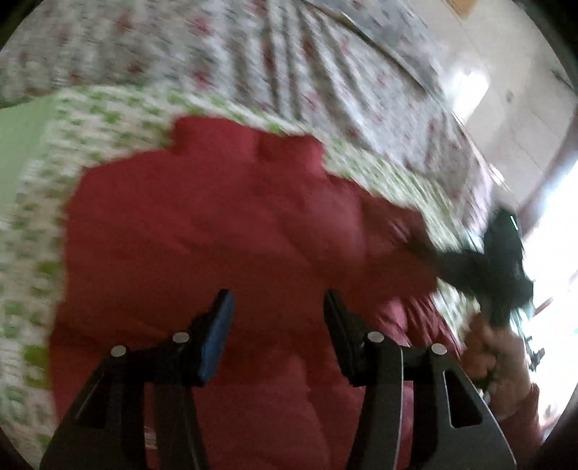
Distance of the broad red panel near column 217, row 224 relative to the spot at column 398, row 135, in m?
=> about 0.60 m
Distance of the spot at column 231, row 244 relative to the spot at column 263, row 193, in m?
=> about 0.11 m
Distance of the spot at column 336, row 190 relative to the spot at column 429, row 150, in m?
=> about 0.55 m
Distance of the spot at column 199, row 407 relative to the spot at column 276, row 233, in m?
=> about 0.21 m
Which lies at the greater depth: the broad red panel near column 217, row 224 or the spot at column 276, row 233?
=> the spot at column 276, row 233
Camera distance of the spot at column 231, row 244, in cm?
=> about 23 cm
